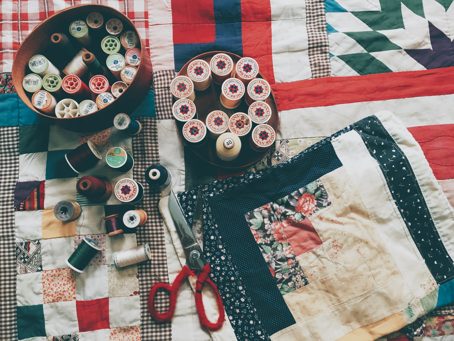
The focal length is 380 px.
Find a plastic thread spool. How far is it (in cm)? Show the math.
Position in the image: (83, 255)
Endpoints: (71, 268), (94, 242)
Apparent span = sqrt((94 - 71)**2 + (268 - 242)**2) = 35 px
Physical span ~ 4.8 cm
Depth = focal length * physical span / apparent span = 380 * 4.8 / 35 = 52.1 cm
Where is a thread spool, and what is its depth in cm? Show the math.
Position in the image: (83, 157)
Endpoints: (68, 164), (97, 150)
Apparent span = sqrt((97 - 68)**2 + (164 - 150)**2) = 32 px
Physical span ~ 4.6 cm
Depth = focal length * physical span / apparent span = 380 * 4.6 / 32 = 54.6 cm
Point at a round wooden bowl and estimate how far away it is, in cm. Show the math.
Position in the image: (44, 43)
Endpoints: (33, 30), (135, 108)
Apparent span = sqrt((135 - 33)**2 + (108 - 30)**2) = 128 px
Physical span ~ 17.8 cm
Depth = focal length * physical span / apparent span = 380 * 17.8 / 128 = 52.8 cm
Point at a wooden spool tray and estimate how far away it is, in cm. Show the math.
Position in the image: (211, 104)
Endpoints: (205, 53), (242, 167)
Apparent span = sqrt((242 - 205)**2 + (167 - 53)**2) = 120 px
Physical span ~ 17.6 cm
Depth = focal length * physical span / apparent span = 380 * 17.6 / 120 = 55.7 cm
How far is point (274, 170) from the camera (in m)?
0.546
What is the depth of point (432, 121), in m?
0.575
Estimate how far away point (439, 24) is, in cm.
59.2
